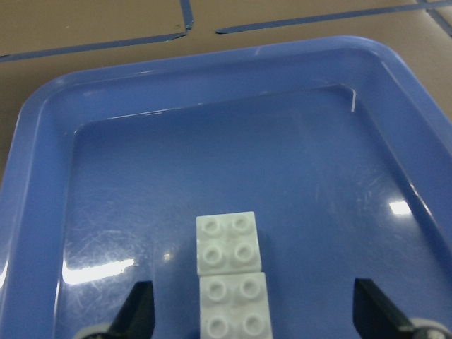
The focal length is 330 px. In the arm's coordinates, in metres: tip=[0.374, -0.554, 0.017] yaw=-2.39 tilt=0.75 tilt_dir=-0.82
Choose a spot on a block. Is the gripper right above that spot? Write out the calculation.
Block: pixel (227, 236)
Going straight down, the gripper lands at: (252, 290)
Gap right in the picture ~ -0.011 m
Gap up in the picture ~ 0.026 m
Picture right, in the arm's axes = (cos(yaw), sin(yaw)) = (cos(-2.39), sin(-2.39)) = (-0.731, -0.683)
Picture up, in the arm's axes = (-sin(yaw), cos(yaw)) = (0.683, -0.731)
Move = gap right * picture right + gap up * picture up = -0.011 * (-0.731, -0.683) + 0.026 * (0.683, -0.731) = (0.026, -0.011) m
Goal = tip + move = (0.374, -0.554) + (0.026, -0.011) = (0.400, -0.565) m
Distance to move = sqrt(0.026**2 + (-0.011)**2) = 0.028 m
Lined up (within 0.02 m)? 0.028 >= 0.02, so no
